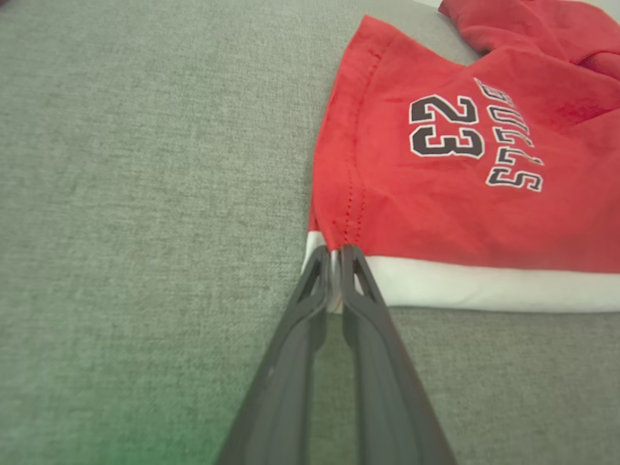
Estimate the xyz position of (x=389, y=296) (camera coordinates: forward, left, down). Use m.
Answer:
(0.114, -0.030, 0.024)

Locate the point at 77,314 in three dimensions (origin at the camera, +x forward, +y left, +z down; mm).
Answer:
(92, 67, 24)

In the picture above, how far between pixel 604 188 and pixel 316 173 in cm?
13.6

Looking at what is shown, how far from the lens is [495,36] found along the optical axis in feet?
0.736

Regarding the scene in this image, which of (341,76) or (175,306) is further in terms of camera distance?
(341,76)

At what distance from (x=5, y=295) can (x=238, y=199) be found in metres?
0.074

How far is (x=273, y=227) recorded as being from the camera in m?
0.117

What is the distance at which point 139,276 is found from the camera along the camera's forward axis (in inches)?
3.95

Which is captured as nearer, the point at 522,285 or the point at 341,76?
the point at 522,285

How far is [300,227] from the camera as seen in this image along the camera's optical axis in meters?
0.120

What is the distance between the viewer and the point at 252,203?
0.395 ft

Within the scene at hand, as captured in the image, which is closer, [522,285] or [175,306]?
[175,306]

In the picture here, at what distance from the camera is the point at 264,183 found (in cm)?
12.6

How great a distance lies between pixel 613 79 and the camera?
0.558 feet

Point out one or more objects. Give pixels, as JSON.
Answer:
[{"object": "white band", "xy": [531, 290]}]

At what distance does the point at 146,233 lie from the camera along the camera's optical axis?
0.107 metres

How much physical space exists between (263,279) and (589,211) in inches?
5.79

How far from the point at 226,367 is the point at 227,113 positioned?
0.105 m
